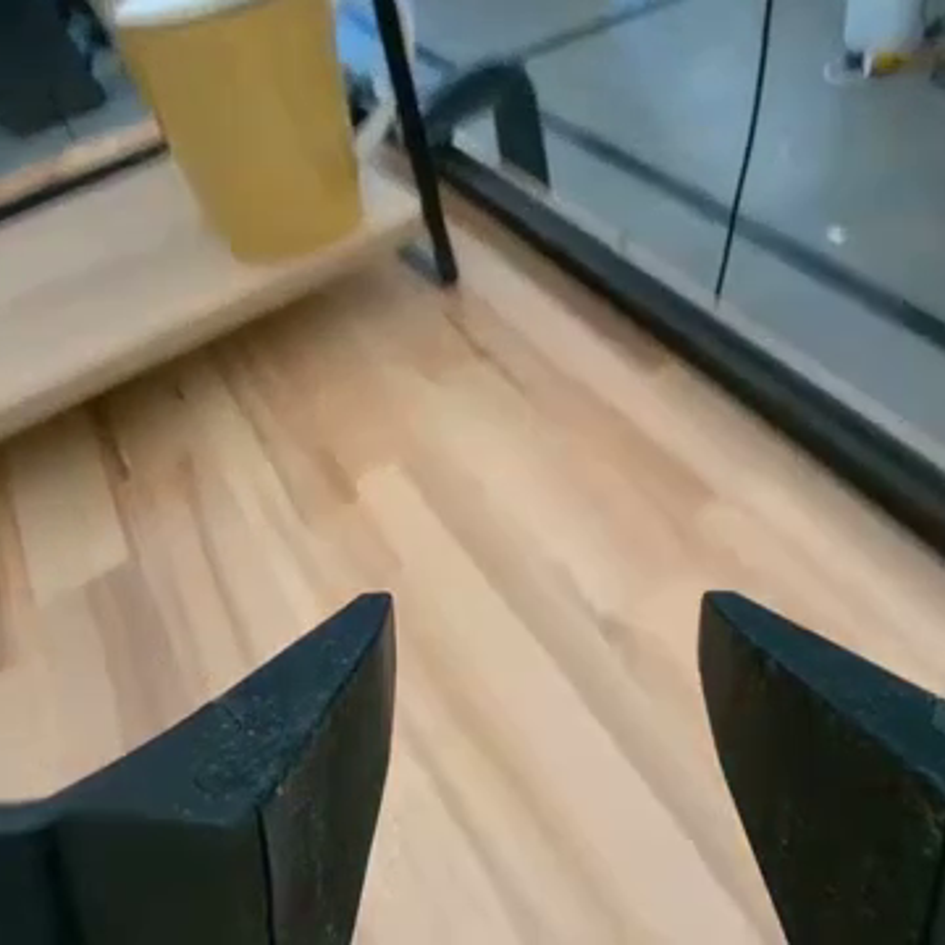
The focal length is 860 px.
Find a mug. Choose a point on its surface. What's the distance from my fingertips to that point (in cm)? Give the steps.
Where the fingertips would meet: pixel (559, 621), depth ≈ 10.9 cm
Mug: pixel (234, 66), depth ≈ 35.4 cm
Ahead = object depth - fingertip depth = 35.4 - 10.9 = 24.5 cm
Right of the fingertips ≈ -11.1 cm
Down from the fingertips ≈ -18.9 cm
Distance = sqrt(ahead^2 + right^2 + down^2) = sqrt(24.5^2 + (-11.1)^2 + (-18.9)^2) = 32.9 cm
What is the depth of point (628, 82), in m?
2.530
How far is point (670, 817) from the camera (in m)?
0.251
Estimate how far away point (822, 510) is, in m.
0.320
